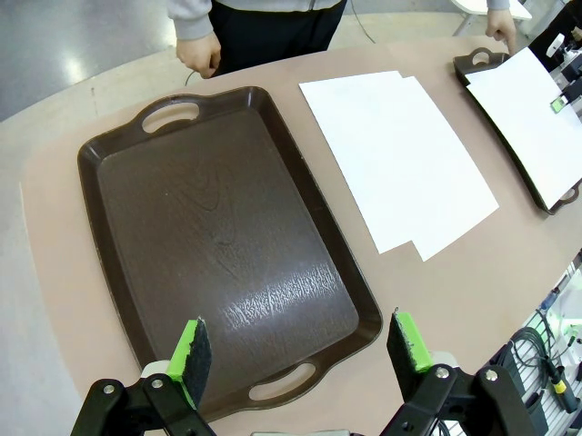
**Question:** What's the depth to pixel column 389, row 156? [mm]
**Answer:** 492 mm

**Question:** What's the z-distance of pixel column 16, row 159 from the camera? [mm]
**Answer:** 1199 mm

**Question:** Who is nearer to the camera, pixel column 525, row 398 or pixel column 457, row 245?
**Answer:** pixel column 457, row 245

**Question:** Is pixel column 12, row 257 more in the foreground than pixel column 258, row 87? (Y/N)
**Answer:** N

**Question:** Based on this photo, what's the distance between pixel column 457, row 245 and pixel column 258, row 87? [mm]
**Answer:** 387 mm

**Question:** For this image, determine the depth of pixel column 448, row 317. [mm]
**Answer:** 431 mm

